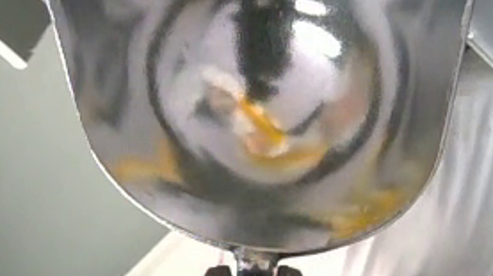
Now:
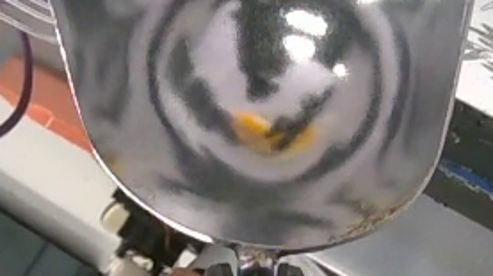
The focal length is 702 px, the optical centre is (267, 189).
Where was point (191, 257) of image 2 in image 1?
hidden
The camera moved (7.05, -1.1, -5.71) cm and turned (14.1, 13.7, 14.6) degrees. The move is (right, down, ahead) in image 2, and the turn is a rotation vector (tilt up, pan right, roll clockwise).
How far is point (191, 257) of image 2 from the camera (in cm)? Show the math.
In image 1: hidden, so can't triangulate
Depth by eye ≈ 119.0 cm
